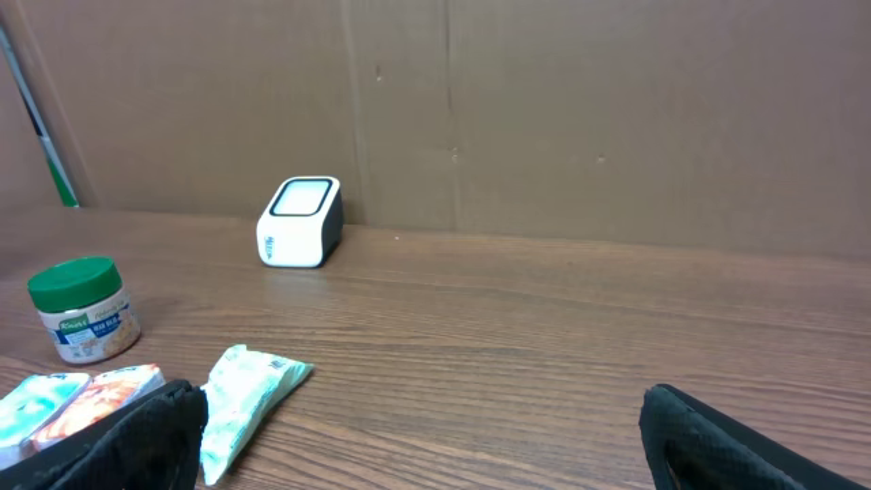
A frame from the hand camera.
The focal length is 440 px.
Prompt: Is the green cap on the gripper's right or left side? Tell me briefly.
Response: Going by the photo, left.

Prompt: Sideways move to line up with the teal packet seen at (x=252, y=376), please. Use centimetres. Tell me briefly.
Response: Probably 14.3cm to the left.

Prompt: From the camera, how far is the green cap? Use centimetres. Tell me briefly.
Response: About 38.5cm from the camera.

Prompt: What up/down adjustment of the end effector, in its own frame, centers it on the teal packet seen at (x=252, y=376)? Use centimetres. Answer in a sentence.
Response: It's 16.9cm down.

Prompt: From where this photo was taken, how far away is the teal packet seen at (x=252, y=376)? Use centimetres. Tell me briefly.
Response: Depth: 34.8cm.

